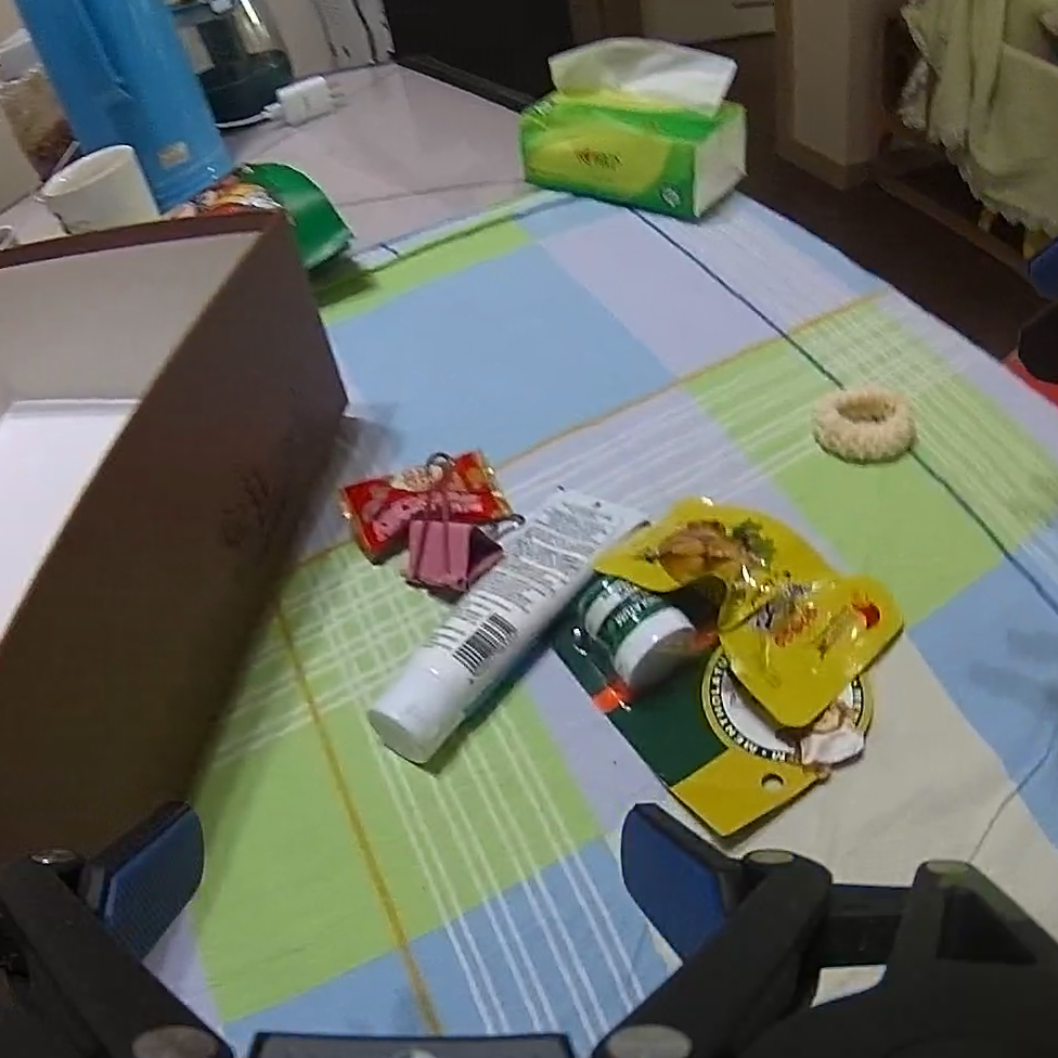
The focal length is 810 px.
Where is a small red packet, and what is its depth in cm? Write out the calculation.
Position in the image: (460, 489)
Edges: (352, 527), (494, 477)
Apparent size = √((494 − 352)² + (527 − 477)²) = 151 px
Actual size ≈ 6.7 cm
Distance from the camera = focal length × actual size ÷ apparent size = 810 × 6.7 ÷ 151 = 35.9 cm
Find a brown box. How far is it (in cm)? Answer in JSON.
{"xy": [75, 450], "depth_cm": 42.8}
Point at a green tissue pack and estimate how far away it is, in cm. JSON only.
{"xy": [665, 156], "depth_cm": 42.6}
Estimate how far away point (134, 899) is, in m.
0.106
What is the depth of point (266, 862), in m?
0.280
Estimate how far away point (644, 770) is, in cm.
27.0
